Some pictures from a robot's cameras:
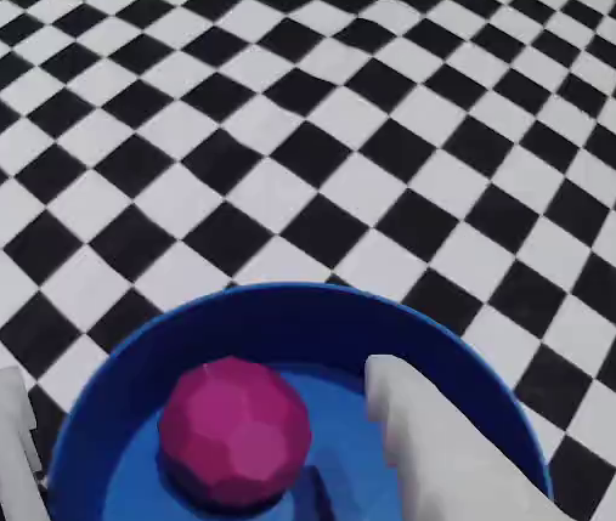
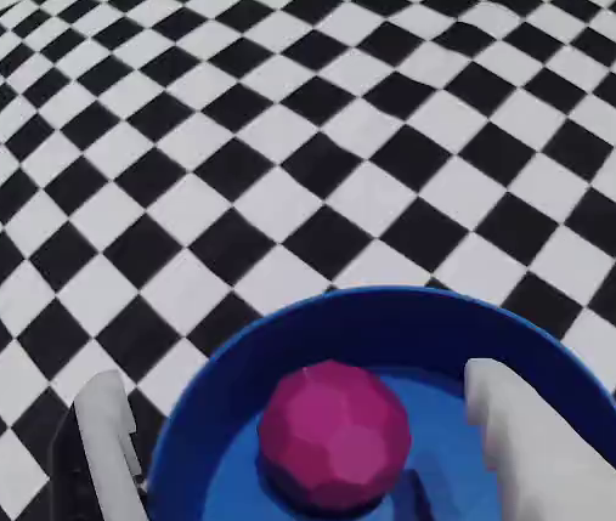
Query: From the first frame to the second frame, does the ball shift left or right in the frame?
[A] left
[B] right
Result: B
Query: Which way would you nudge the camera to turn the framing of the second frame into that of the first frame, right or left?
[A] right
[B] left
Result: A
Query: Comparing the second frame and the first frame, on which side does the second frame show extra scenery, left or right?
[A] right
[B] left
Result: B
